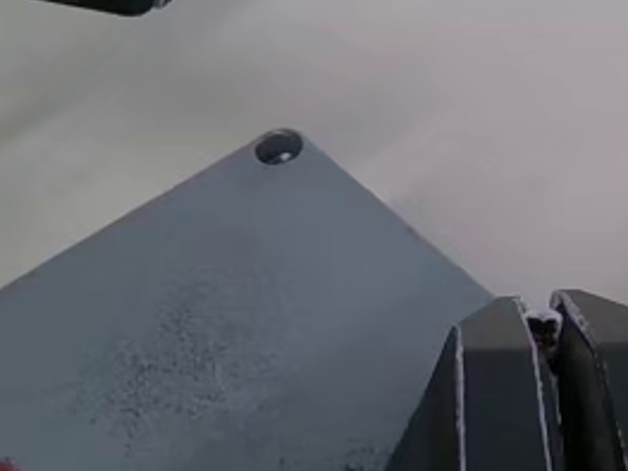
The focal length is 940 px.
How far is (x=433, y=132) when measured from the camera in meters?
0.212

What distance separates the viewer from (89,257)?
0.133 meters

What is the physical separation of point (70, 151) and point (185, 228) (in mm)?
107

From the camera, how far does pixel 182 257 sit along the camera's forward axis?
13.1 centimetres

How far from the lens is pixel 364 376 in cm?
11.4

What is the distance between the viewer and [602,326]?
0.300ft

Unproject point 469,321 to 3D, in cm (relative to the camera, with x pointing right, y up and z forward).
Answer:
(1.8, -1.0, 10.7)

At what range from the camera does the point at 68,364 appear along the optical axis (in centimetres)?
12.3

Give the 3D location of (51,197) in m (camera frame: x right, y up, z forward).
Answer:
(-0.057, 0.008, 0.223)

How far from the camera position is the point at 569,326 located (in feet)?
0.327

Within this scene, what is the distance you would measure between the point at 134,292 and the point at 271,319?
0.019m

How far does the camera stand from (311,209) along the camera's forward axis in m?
0.134

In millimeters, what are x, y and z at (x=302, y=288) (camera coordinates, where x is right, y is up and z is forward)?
(-1, -7, 126)

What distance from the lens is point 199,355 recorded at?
0.121 m
